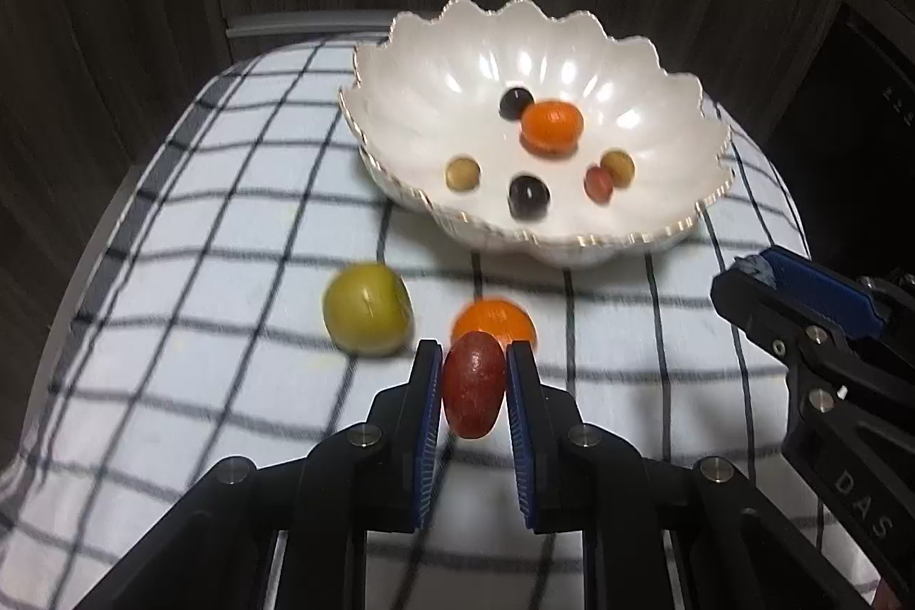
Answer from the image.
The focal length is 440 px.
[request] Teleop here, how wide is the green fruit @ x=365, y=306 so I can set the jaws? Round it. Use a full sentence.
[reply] A gripper closing on the green fruit @ x=365, y=306 needs an opening of about 0.05 metres.
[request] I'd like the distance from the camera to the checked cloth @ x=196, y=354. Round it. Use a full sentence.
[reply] The depth of the checked cloth @ x=196, y=354 is 0.21 metres.
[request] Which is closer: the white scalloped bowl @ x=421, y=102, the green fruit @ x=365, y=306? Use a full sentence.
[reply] Weighing the white scalloped bowl @ x=421, y=102 against the green fruit @ x=365, y=306 for camera distance, the nearer is the green fruit.
